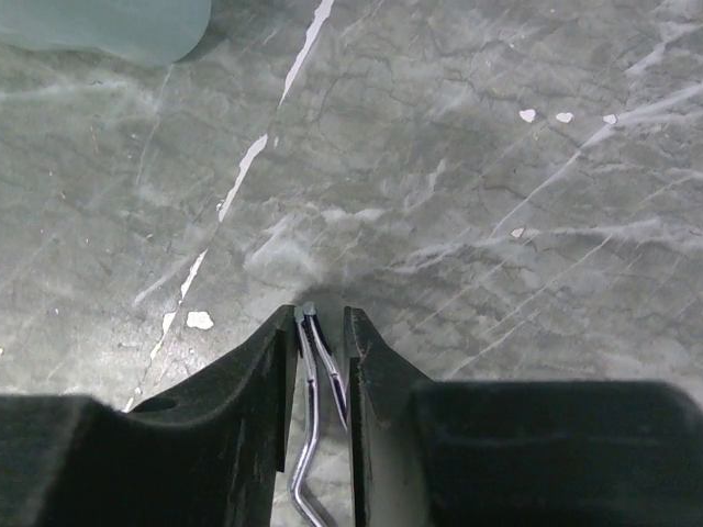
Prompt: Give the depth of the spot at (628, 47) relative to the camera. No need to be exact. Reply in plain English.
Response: Depth: 140 mm.

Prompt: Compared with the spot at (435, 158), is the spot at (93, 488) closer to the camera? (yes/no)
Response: yes

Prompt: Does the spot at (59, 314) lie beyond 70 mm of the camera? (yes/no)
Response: yes

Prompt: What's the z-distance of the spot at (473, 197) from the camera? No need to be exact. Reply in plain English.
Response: Maybe 147 mm.

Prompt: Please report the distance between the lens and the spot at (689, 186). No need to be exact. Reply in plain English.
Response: Estimated at 144 mm.

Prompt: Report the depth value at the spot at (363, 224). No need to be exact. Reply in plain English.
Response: Maybe 150 mm.

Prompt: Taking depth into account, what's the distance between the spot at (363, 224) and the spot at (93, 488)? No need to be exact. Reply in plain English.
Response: Around 121 mm.

